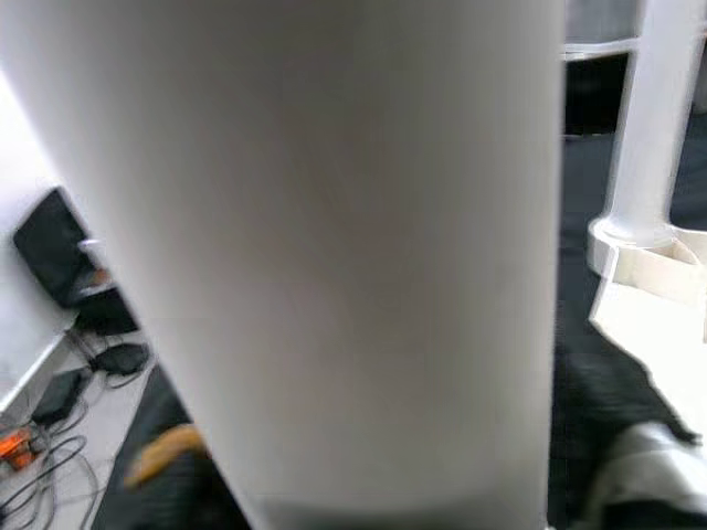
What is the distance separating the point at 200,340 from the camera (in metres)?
0.062

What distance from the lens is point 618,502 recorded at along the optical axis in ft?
0.230

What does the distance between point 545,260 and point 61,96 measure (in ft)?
0.204

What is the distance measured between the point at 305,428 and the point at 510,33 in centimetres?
5.7

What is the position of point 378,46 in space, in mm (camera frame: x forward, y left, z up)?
(48, -3, 23)

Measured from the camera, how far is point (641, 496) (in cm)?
6.8

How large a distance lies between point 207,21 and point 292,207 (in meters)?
0.021

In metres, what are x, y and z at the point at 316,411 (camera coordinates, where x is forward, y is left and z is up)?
(0.060, 0.005, -0.021)

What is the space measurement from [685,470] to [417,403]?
1.70 inches

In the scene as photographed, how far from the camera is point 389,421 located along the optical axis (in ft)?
0.200

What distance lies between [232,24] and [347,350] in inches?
1.54

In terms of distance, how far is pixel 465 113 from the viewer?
0.049 meters

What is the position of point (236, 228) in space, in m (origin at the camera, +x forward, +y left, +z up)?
(0.053, 0.013, 0.003)

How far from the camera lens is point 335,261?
0.052 meters

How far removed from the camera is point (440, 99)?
0.159ft

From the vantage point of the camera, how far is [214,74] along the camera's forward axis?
0.048m

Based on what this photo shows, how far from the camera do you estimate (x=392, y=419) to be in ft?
0.199
